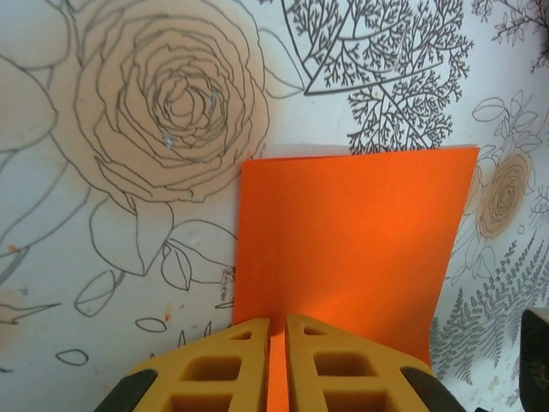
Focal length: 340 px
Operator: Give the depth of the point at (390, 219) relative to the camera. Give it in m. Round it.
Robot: 0.11 m
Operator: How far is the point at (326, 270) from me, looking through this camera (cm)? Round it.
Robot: 10 cm
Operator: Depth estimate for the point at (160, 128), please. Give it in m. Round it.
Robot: 0.06 m
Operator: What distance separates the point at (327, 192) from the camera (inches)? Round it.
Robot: 3 in
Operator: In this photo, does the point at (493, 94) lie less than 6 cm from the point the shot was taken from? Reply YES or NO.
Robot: NO
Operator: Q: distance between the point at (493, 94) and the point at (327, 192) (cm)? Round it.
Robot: 8 cm
